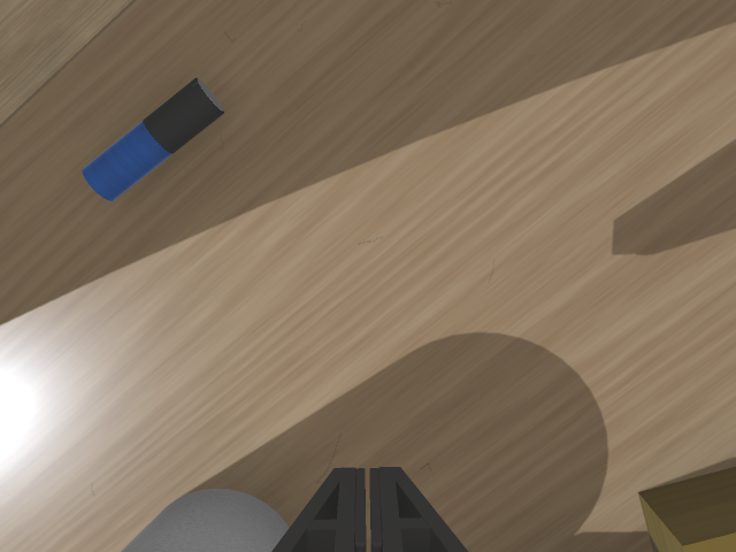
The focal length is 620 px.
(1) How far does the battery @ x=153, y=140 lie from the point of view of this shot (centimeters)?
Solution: 20.2
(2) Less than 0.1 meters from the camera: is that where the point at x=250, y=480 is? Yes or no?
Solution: no
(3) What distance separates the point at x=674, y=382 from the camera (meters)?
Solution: 0.223
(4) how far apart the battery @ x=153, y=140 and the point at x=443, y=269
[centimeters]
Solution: 10.8
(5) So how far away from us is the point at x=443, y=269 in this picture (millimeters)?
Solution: 220
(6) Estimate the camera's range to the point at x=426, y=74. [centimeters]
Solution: 21.0
